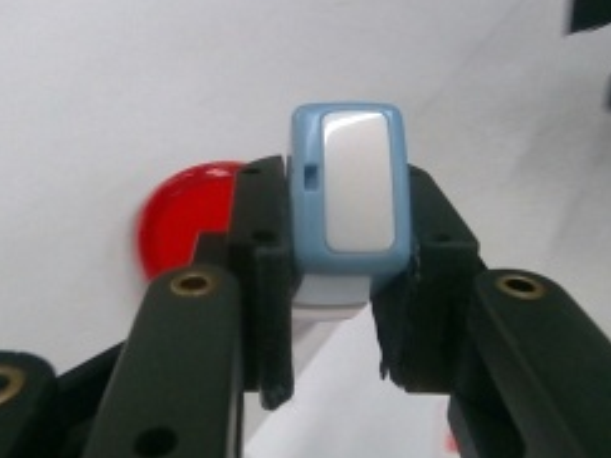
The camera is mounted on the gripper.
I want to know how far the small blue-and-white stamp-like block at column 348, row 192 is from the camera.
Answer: Roughly 9.0 cm from the viewpoint.
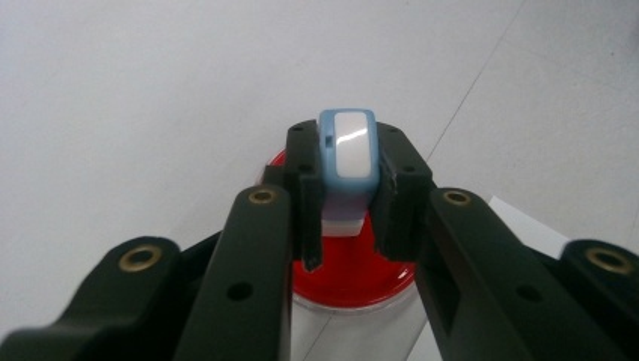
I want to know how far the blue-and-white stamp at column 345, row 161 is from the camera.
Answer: Roughly 9.4 cm from the viewpoint.
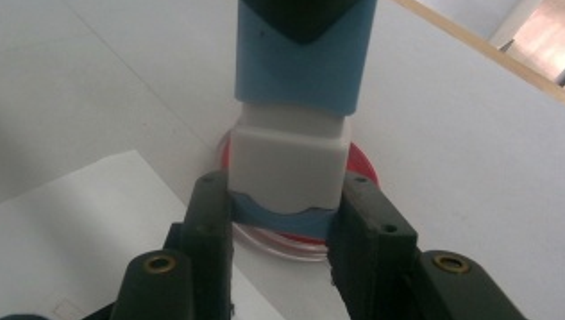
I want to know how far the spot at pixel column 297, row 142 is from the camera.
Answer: Roughly 8.7 cm from the viewpoint.
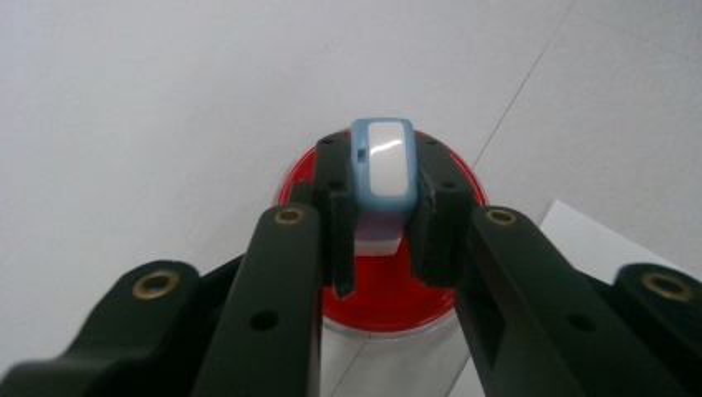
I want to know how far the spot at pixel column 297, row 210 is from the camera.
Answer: Roughly 8.1 cm from the viewpoint.
